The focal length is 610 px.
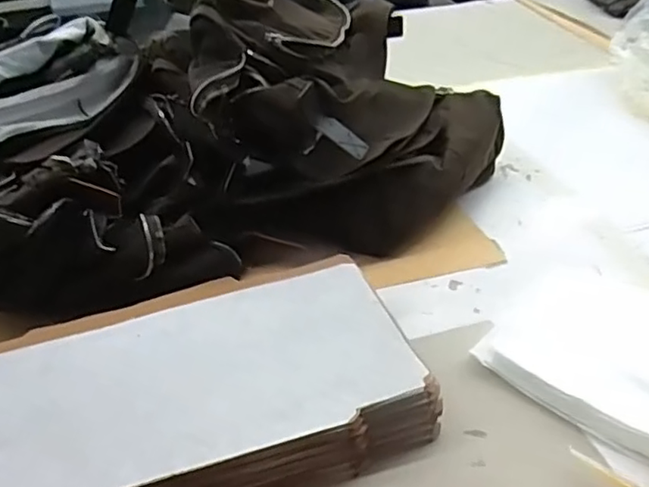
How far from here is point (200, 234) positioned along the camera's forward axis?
62.4cm

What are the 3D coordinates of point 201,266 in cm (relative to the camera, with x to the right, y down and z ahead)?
(-13.2, 2.7, 63.3)

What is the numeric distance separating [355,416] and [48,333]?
28.1cm

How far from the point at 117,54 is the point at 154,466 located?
50.2 cm

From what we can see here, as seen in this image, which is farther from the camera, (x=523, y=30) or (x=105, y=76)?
(x=523, y=30)

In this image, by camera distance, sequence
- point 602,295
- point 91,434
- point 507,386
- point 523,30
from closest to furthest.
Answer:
point 91,434 < point 507,386 < point 602,295 < point 523,30

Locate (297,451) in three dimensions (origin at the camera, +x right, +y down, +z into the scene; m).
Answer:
(-0.021, 0.157, 0.440)

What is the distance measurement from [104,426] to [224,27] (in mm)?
405

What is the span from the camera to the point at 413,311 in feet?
2.002

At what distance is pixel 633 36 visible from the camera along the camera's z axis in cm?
99.4

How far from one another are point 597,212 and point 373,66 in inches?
12.23

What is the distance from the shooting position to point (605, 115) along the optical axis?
94.4 cm

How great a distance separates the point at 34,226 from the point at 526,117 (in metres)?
0.701

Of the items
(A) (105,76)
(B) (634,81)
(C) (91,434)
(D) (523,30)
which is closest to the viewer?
(C) (91,434)

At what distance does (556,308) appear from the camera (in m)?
0.628

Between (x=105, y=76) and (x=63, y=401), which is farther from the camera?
(x=105, y=76)

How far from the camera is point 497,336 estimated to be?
591 mm

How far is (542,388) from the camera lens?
0.527 meters

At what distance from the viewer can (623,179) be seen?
31.80 inches

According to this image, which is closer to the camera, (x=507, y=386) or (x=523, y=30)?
(x=507, y=386)

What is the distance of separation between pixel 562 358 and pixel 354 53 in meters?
0.423

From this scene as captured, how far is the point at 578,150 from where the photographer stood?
86.1cm

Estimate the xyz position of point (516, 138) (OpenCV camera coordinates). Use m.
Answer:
(0.258, -0.137, 0.886)
